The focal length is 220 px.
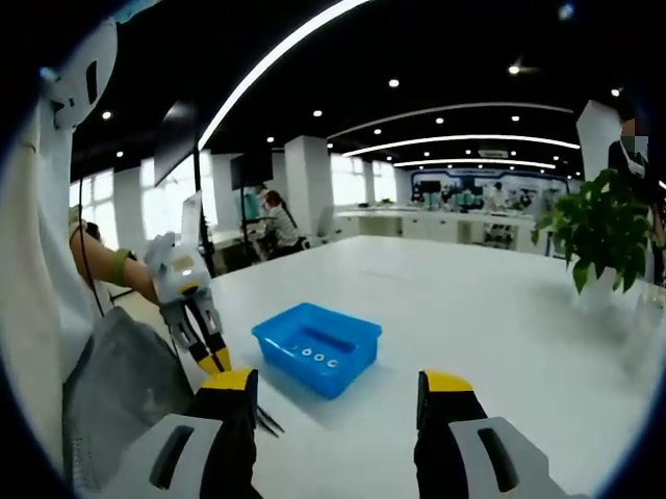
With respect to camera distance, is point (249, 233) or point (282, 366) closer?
point (282, 366)

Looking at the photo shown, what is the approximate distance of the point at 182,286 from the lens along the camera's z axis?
20.2 centimetres

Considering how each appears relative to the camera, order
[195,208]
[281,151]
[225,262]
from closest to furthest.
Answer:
1. [195,208]
2. [225,262]
3. [281,151]

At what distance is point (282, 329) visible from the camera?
36.2cm

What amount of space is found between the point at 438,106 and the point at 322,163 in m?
2.549

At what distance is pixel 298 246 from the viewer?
7.814 ft

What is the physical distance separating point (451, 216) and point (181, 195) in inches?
177.29

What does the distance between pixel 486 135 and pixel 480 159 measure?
1.009 metres

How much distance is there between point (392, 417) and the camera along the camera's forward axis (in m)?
0.202

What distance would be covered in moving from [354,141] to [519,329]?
5.447 metres

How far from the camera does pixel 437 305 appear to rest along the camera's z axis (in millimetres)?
444

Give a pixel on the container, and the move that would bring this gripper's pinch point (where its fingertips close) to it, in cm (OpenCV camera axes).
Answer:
(317, 348), offset (-3.3, 7.0, 21.5)

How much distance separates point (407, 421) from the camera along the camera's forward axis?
0.629 ft

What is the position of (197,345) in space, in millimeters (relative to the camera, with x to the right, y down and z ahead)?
(-181, 102, 233)

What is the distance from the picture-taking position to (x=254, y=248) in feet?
7.882

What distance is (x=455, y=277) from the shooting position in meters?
0.582

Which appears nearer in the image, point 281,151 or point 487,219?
point 487,219

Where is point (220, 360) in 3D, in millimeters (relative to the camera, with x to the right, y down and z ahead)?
(-155, 125, 247)
